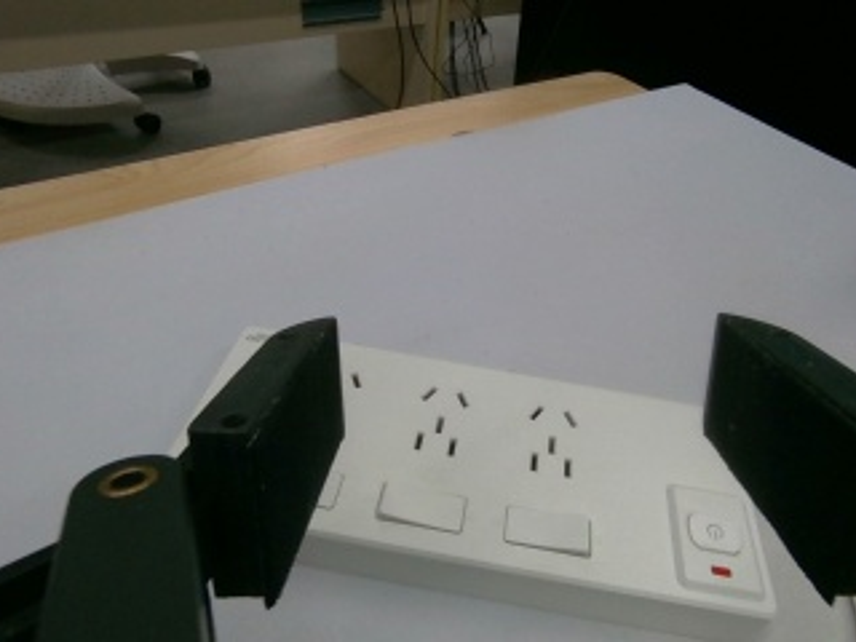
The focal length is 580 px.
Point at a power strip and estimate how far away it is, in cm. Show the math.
Position in the image: (528, 490)
Edges: (533, 607), (574, 386)
Size in pixels = sqrt((574 - 533)**2 + (607 - 386)**2) = 225 px
Physical size ~ 8.7 cm
Distance from the camera = focal length * physical size / size in pixels = 580 * 8.7 / 225 = 22.4 cm
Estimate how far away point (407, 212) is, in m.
0.369
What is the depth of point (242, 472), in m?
0.068
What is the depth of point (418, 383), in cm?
23.8
